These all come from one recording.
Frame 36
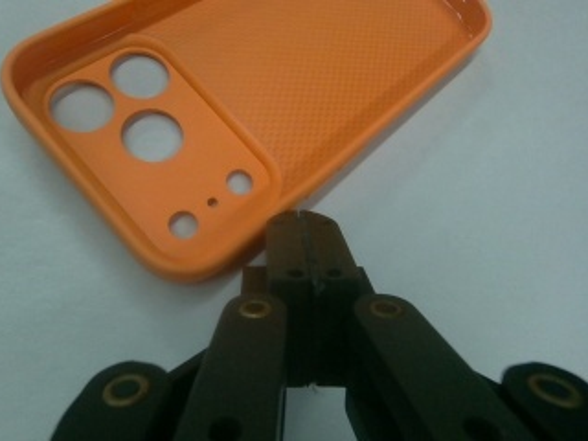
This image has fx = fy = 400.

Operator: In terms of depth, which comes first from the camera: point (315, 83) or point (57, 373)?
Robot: Point (57, 373)
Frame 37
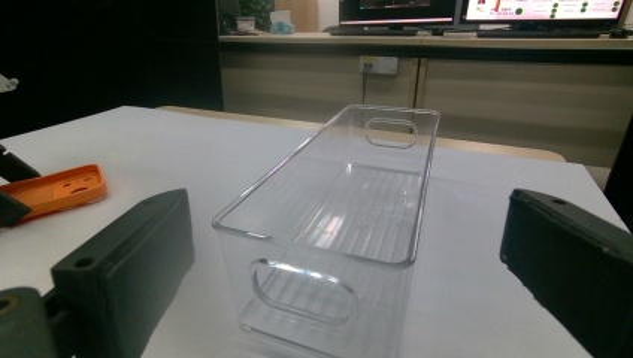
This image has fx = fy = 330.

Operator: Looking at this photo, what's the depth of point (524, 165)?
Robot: 392 mm
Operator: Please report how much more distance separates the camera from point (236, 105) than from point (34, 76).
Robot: 934 mm
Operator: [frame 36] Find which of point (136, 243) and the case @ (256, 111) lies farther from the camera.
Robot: The case @ (256, 111)
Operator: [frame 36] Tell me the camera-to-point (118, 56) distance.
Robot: 113 mm
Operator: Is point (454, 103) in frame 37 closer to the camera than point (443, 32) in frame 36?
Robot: No
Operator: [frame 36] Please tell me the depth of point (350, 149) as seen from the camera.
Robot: 123 mm
